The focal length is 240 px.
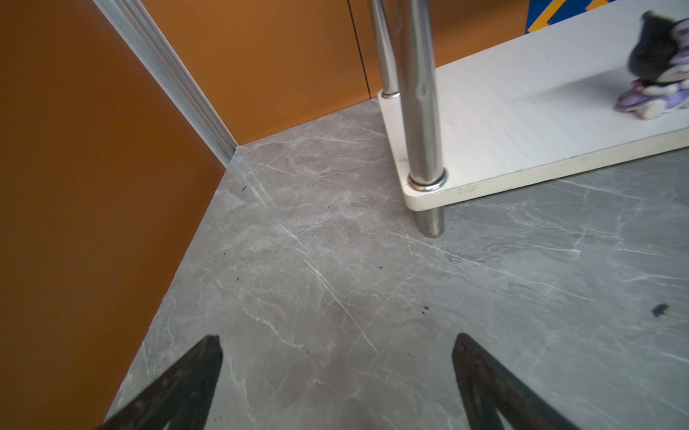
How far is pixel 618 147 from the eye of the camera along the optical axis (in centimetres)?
15.6

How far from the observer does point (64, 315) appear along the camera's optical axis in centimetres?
25.0

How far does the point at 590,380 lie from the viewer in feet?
0.46

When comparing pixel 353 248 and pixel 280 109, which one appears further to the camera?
pixel 280 109

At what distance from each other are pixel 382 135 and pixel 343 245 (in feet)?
0.62

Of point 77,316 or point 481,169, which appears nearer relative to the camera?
point 481,169

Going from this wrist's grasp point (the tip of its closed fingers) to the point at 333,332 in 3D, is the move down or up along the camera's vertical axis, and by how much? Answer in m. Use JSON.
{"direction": "down", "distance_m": 0.049}

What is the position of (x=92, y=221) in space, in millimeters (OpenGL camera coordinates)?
(-294, -13, -291)

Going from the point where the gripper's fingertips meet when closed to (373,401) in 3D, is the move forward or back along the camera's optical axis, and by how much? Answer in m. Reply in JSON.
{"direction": "forward", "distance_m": 0.076}

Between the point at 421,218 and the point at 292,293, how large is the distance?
5.77 inches

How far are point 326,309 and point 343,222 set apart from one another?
96mm

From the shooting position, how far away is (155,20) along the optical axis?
0.41 m

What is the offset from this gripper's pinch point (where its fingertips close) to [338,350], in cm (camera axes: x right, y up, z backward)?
(0.3, -5.7, -10.5)

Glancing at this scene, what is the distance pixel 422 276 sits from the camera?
0.700 ft

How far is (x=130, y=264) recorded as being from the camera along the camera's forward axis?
1.045 ft

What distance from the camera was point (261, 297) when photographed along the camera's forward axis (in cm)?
25.9

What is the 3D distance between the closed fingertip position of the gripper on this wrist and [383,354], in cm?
11.3

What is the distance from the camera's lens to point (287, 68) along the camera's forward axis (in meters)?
0.46

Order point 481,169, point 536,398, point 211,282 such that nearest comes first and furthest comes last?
1. point 536,398
2. point 481,169
3. point 211,282

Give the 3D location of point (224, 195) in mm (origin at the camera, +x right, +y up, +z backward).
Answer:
(-195, 24, -425)

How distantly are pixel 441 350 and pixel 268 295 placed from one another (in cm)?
17.1

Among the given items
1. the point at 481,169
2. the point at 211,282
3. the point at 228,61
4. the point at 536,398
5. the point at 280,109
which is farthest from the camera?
the point at 280,109

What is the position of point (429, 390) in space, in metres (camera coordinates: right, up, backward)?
(0.063, -0.114, -0.163)

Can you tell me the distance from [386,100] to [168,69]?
1.356 ft

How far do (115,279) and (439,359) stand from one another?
0.37m

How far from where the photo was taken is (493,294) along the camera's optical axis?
0.18m

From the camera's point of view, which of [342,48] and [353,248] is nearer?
[353,248]
